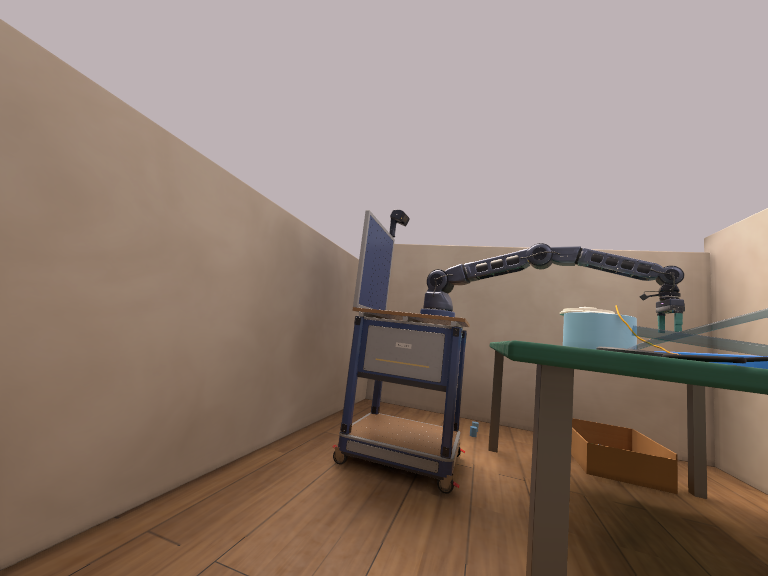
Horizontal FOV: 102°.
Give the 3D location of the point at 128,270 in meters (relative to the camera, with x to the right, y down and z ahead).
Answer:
(-0.849, -0.058, 1.039)

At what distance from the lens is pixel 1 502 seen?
0.797 metres

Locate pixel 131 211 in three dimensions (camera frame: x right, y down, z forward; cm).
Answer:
(-83.6, -25.3, 103.5)

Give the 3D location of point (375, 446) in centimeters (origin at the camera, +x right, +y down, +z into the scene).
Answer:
(-4.4, 81.4, 160.6)

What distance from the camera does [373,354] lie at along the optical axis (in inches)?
67.67

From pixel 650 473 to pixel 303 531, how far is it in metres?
2.026

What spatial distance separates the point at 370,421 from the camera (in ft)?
6.417

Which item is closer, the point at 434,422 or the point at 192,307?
the point at 192,307

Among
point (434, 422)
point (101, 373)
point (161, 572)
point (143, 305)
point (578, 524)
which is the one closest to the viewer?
point (161, 572)

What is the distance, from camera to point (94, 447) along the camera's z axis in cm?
98.3

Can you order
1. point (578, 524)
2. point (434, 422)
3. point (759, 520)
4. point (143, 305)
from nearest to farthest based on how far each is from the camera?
1. point (143, 305)
2. point (578, 524)
3. point (759, 520)
4. point (434, 422)

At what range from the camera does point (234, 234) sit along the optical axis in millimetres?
1458

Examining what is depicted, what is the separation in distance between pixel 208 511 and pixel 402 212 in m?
1.884

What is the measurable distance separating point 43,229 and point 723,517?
3041 millimetres

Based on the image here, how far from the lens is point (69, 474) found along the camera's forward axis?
0.927 metres

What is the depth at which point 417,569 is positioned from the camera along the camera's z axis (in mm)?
987

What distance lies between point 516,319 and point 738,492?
170.4 cm

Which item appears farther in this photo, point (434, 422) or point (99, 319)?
point (434, 422)

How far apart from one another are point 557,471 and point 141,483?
1.367m

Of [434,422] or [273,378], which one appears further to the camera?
[434,422]

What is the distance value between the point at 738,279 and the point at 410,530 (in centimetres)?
291.7

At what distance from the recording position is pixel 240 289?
1517mm

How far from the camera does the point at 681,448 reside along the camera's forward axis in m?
2.467
